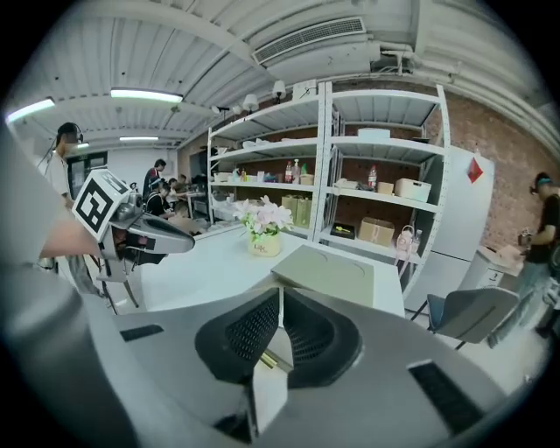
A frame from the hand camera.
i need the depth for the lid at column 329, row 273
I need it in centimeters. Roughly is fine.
31 cm.
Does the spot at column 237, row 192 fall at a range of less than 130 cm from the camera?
No.
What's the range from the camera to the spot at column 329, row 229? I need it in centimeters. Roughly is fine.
133 cm.
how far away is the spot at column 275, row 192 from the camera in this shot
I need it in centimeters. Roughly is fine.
216 cm.
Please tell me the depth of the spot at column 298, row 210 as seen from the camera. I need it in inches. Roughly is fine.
52 in.
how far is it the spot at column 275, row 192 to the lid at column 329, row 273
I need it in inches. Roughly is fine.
78 in.
